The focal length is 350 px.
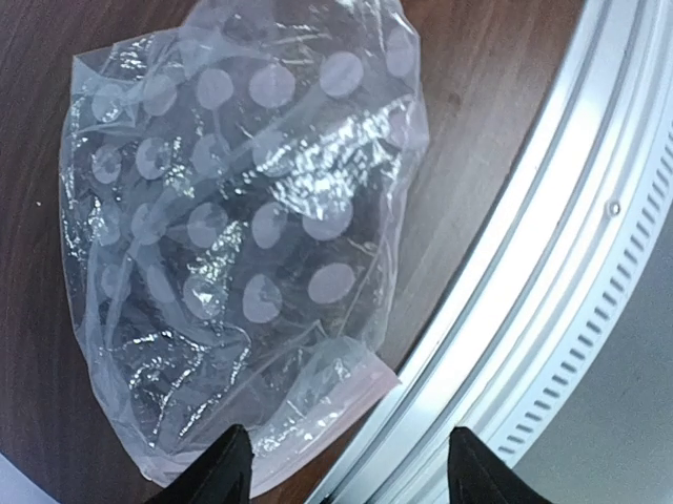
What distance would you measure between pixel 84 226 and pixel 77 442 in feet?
0.699

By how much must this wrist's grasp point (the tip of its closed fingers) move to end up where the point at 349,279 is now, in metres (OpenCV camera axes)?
(0.001, -0.044, 0.107)

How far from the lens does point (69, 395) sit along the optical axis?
0.229 m

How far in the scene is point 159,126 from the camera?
0.188 metres

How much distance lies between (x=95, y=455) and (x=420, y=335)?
0.313m

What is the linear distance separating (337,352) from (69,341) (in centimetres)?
21.5

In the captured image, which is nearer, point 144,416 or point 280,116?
point 280,116

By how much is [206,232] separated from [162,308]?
0.060 metres

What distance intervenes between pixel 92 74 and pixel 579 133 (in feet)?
1.084

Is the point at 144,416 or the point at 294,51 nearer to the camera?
the point at 294,51

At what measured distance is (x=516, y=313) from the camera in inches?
7.93

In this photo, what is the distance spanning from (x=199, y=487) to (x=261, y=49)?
21.0cm

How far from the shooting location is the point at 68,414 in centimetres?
23.3

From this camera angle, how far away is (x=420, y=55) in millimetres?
177

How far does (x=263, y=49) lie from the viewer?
0.585 ft

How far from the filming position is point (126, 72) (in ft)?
0.592

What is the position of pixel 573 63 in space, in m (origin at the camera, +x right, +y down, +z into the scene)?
(0.148, -0.130, 0.172)

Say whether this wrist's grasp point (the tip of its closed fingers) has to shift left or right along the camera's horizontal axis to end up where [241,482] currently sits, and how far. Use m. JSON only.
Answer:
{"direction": "left", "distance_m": 0.031}

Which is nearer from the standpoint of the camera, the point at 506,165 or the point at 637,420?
the point at 506,165

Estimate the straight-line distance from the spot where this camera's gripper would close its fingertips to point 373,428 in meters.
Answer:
0.140

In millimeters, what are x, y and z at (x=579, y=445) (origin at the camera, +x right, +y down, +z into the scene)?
(192, 149, 220)

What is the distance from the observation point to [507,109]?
0.593 feet

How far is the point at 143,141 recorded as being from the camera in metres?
0.190

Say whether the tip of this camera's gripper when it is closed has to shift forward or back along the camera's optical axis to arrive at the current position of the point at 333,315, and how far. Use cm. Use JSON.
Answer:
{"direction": "forward", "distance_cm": 11.2}

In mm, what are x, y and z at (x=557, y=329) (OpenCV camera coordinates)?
(140, 43, 202)
